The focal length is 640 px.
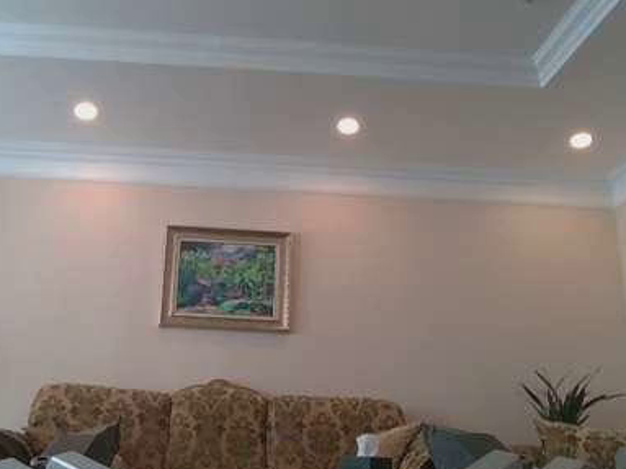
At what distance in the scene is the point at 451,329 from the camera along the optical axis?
4048 mm

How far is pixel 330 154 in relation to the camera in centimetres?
423.4

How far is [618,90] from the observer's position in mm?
3647

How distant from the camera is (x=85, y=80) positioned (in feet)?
11.206

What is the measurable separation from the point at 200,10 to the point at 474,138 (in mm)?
1858

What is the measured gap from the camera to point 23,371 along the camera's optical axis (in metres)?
3.539

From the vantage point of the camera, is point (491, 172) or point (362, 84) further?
point (491, 172)

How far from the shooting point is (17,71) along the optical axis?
3318 millimetres

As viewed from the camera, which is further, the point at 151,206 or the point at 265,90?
the point at 151,206

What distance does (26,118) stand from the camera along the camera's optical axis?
375.2 centimetres

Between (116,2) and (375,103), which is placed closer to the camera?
(116,2)

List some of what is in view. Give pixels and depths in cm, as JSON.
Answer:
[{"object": "sofa", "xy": [218, 430], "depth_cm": 331.9}, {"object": "framed painting", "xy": [228, 276], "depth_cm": 393.4}]

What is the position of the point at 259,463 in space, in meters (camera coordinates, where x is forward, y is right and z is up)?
(3.280, -0.283, -1.208)

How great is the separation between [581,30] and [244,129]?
72.31 inches

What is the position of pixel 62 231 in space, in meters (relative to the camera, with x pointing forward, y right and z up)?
(3.879, -1.564, 0.024)

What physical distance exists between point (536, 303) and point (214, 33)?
2571 millimetres

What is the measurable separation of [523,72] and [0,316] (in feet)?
10.621

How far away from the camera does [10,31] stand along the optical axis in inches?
123.96
